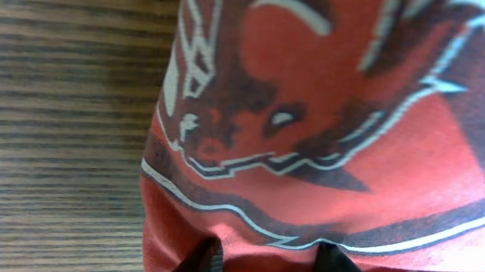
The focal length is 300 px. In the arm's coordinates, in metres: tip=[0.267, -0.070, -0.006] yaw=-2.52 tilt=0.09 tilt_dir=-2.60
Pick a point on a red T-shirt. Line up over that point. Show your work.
Red T-shirt: pixel (360, 129)
Going straight down, the gripper lands at: (268, 254)
Error right in the picture: about 0.023 m
Error up in the picture: about 0.043 m
Picture right, in the arm's axes = (cos(yaw), sin(yaw)) = (cos(-2.52), sin(-2.52)) = (-0.813, -0.582)
Picture up, in the arm's axes = (-sin(yaw), cos(yaw)) = (0.582, -0.813)
Move = error right * picture right + error up * picture up = 0.023 * (-0.813, -0.582) + 0.043 * (0.582, -0.813) = (0.006, -0.048) m
Goal = tip + move = (0.267, -0.070) + (0.006, -0.048) = (0.273, -0.118) m
Distance to move = sqrt(0.006^2 + (-0.048)^2) = 0.048 m
Lined up before the move (within 0.02 m)? 0.048 >= 0.02, so no
